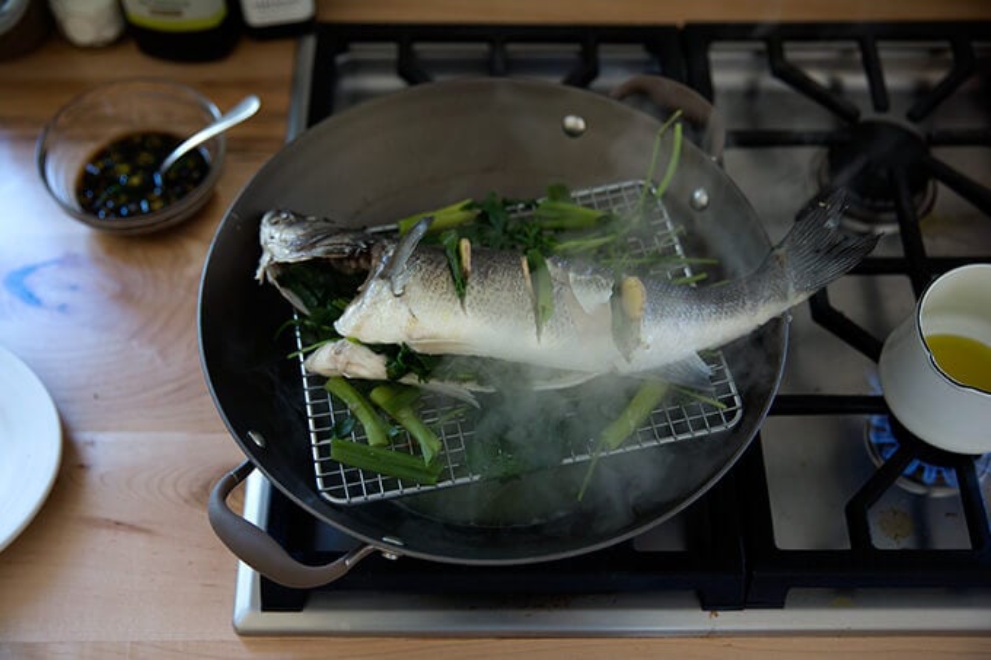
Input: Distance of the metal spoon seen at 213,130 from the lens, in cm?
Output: approximately 89.4 centimeters
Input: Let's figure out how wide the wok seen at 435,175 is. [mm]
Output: approximately 364 millimeters
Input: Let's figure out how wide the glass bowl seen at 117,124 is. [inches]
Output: approximately 4.8 inches
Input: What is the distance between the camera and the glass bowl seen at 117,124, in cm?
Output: approximately 93.6 centimeters
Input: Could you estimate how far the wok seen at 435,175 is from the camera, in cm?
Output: approximately 89.4 centimeters
